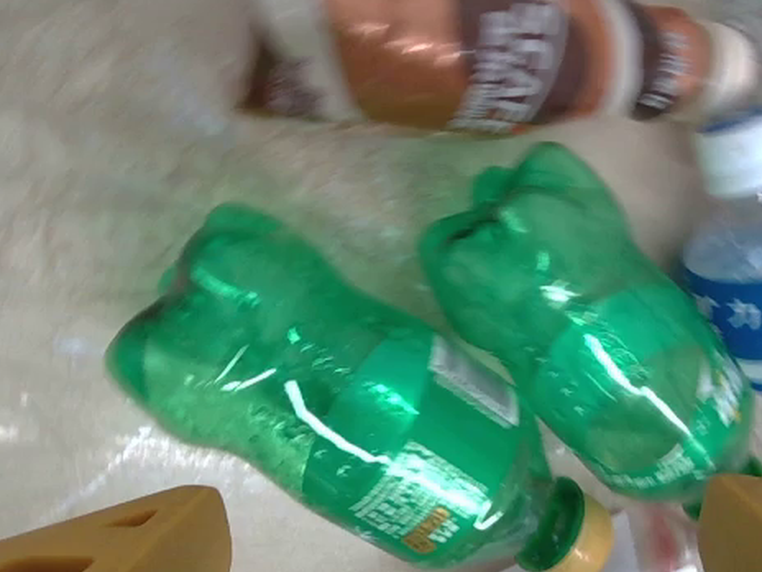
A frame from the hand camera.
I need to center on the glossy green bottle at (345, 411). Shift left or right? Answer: Left.
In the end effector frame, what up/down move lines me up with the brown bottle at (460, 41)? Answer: 55 millimetres up.
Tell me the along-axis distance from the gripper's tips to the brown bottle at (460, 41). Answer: Roughly 90 millimetres.
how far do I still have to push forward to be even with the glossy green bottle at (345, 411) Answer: Roughly 58 millimetres.
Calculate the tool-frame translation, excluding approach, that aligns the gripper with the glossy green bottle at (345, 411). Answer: 28 millimetres left and 27 millimetres down.
